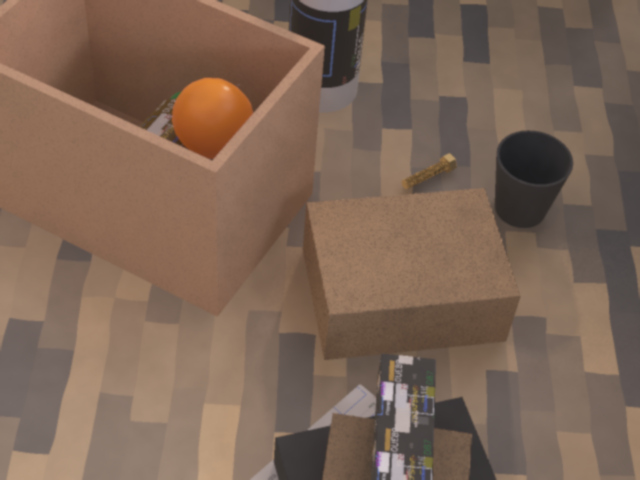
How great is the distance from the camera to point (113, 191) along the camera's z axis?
1.154m

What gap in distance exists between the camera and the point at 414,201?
48.38 inches

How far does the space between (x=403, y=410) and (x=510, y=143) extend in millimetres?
415

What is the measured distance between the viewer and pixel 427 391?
3.323ft

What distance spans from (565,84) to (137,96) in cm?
53.1

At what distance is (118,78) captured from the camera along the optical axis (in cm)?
135.1

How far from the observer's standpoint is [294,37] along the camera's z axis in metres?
1.168

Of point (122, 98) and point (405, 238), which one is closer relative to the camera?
point (405, 238)

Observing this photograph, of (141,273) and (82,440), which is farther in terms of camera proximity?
(141,273)

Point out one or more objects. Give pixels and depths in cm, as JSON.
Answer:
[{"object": "bolt", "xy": [431, 171], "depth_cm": 134.7}]

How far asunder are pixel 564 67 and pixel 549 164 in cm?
23.2

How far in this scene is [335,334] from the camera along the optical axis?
115.8cm

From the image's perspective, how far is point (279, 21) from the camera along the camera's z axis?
4.978 feet

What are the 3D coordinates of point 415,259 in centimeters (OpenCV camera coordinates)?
(9.6, 2.0, 118.0)

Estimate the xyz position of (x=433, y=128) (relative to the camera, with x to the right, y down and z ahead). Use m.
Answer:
(0.136, -0.133, 1.411)

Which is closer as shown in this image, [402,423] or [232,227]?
[402,423]

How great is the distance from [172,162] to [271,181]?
0.148 metres

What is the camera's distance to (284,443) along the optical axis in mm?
1060
